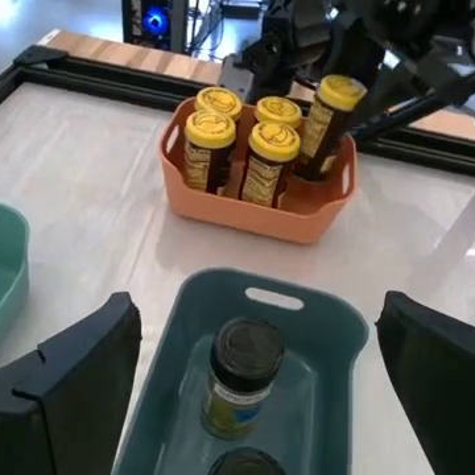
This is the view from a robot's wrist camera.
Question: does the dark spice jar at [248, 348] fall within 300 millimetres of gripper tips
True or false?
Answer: true

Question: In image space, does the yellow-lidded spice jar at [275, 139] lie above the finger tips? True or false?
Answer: true

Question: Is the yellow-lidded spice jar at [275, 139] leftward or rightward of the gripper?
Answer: right

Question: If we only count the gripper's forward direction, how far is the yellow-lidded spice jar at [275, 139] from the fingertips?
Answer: 0.323 metres

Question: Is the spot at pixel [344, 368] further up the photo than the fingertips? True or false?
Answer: false

